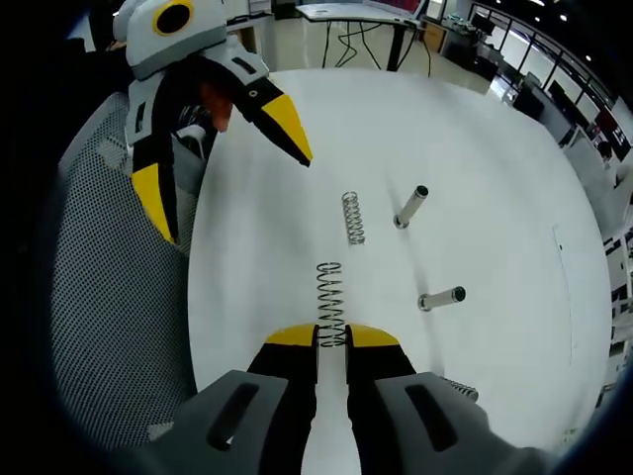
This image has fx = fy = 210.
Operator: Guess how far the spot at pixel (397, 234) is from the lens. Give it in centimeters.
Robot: 20.4
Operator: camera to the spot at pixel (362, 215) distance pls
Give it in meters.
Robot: 0.211
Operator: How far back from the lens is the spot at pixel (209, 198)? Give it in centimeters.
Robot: 21.8
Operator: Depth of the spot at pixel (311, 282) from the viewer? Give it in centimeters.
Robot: 18.3
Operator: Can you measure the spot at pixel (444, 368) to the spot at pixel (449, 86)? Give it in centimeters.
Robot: 61.3
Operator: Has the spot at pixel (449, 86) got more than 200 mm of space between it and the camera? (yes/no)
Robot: Yes
